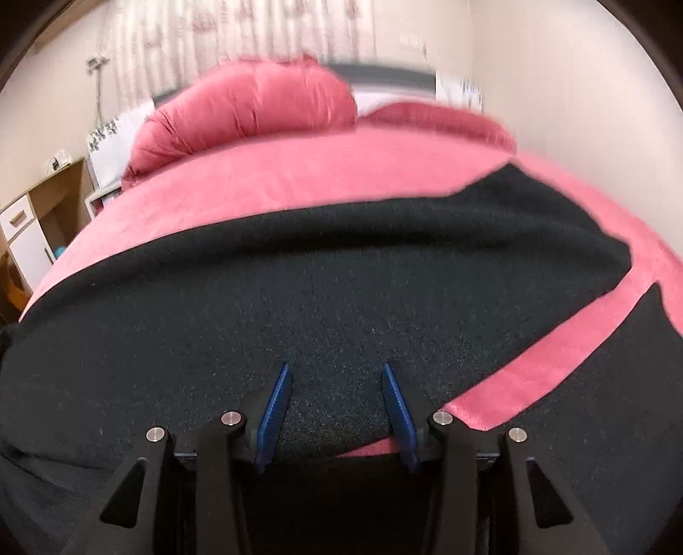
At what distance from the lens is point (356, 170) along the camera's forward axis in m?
0.36

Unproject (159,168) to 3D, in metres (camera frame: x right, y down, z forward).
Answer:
(-0.613, -0.451, 0.669)

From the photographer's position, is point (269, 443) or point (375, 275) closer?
point (269, 443)

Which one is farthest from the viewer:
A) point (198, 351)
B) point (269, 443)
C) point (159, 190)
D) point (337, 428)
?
point (159, 190)

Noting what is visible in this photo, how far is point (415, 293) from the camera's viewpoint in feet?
0.50

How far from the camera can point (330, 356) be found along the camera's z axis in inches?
4.97

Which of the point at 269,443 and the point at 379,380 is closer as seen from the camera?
the point at 269,443

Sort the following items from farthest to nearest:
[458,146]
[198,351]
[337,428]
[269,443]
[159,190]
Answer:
[458,146], [159,190], [198,351], [337,428], [269,443]

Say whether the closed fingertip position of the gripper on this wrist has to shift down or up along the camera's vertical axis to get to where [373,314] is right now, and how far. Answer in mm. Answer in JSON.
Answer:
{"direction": "up", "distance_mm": 29}

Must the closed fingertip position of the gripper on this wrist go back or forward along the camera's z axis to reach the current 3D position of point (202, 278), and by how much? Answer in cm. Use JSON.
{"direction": "forward", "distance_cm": 4.2}

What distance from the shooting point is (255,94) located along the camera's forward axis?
0.67 meters

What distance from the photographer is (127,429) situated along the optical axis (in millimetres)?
92

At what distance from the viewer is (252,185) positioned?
33.3cm

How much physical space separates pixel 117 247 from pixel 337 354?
31.3cm

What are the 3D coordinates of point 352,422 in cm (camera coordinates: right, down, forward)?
(0.6, 5.1, 10.2)

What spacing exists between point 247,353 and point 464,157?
584 mm

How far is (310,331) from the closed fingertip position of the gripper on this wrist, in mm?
27

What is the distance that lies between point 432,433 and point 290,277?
12.5cm

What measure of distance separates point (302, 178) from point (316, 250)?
21.1 centimetres

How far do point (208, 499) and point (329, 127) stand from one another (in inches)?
39.41

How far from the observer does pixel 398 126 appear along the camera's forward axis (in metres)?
0.94

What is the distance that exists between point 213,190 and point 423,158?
1.238 feet

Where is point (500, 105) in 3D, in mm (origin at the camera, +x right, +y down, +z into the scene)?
(1325, -1599, 1418)

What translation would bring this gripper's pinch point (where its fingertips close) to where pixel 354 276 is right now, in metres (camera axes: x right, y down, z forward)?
(0.009, -0.051, 0.034)

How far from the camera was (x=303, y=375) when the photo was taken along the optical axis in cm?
11.9

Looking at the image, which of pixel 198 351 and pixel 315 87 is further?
pixel 315 87

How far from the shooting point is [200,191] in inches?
13.58
